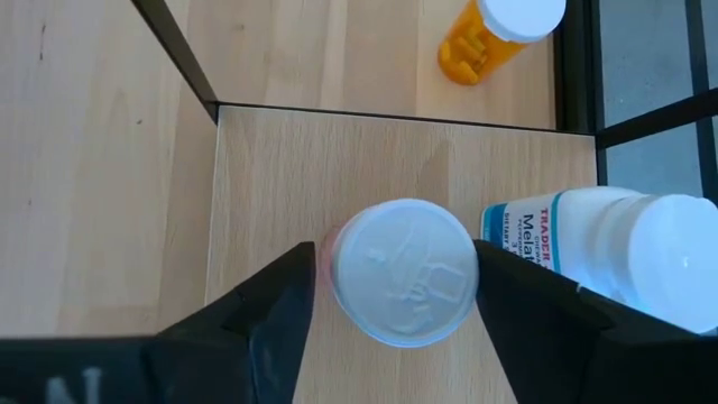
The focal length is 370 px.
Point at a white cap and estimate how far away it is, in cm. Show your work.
Pixel: (405, 263)
Opposite edges: (394, 201), (416, 345)
Apparent size = sqrt((416 - 394)^2 + (345 - 201)^2) = 146 px
Physical size: about 3.5 cm
Distance = focal length * physical size / apparent size = 370 * 3.5 / 146 = 8.9 cm
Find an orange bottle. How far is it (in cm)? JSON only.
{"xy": [499, 26], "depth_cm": 17.7}
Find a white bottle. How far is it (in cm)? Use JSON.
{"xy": [626, 240], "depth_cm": 9.9}
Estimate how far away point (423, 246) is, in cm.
9.2
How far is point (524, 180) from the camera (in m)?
0.186
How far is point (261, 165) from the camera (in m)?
0.162
